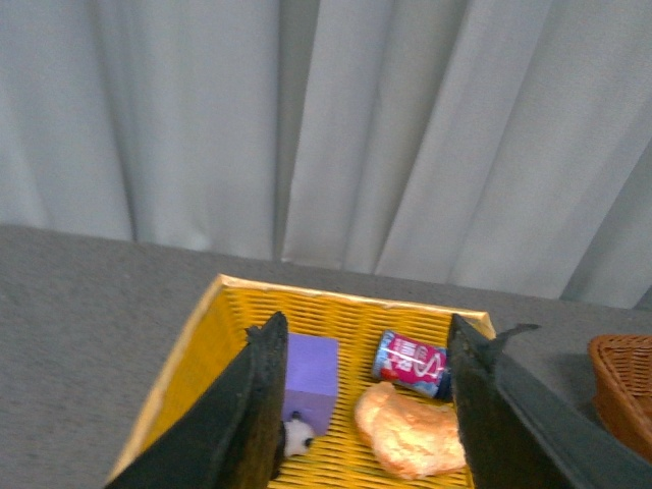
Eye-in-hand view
Query: Looking at this photo, what's the depth of pixel (115,141)?
Result: The image puts pixel (115,141) at a depth of 46.3 cm.
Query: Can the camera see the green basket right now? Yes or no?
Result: no
Query: Point to a yellow basket. It may not be in the frame, in which case answer not visible.
Result: (346,307)
